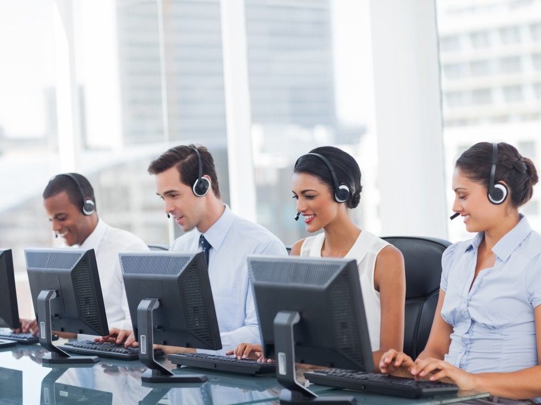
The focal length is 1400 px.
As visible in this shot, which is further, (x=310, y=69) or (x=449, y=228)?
(x=310, y=69)

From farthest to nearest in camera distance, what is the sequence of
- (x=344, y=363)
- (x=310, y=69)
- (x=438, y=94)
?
(x=310, y=69) → (x=438, y=94) → (x=344, y=363)

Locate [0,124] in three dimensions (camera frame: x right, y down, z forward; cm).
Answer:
(-185, -54, 957)

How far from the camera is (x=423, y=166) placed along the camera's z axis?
711 centimetres

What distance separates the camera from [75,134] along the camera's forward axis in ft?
31.2

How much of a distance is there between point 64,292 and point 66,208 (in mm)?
1546

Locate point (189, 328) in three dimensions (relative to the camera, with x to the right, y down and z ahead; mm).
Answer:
(-237, 369, 4100)

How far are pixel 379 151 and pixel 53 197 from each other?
1776mm

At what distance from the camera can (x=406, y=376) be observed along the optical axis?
3.81 meters

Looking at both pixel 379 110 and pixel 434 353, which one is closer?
pixel 434 353

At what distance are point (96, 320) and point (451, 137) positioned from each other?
2745 mm

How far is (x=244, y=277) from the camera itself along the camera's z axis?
534cm

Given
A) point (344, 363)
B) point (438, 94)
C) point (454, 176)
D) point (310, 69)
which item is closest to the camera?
point (344, 363)

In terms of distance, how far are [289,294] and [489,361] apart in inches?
33.1

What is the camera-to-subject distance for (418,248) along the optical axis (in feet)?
16.5

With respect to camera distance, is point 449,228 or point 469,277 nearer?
point 469,277

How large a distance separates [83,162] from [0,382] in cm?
530

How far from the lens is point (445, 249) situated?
4806 mm

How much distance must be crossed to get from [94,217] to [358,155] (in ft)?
6.04

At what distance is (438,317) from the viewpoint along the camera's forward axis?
4.39 m

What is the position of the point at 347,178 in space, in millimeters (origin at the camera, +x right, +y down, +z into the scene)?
(257, -79, 4667)

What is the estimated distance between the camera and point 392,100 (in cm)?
716

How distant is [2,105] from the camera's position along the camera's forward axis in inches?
377
